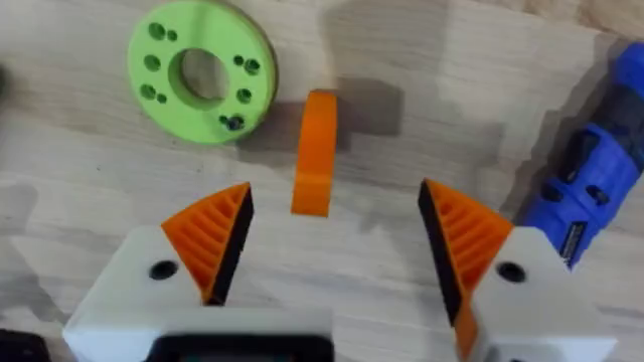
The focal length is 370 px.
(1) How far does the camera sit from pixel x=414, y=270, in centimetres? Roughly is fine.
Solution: 32 cm
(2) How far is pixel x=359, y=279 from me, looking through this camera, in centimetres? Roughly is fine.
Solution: 33 cm
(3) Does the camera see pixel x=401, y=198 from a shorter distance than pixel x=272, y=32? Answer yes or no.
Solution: no
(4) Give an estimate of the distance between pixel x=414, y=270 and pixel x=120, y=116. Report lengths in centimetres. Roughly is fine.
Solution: 26 cm
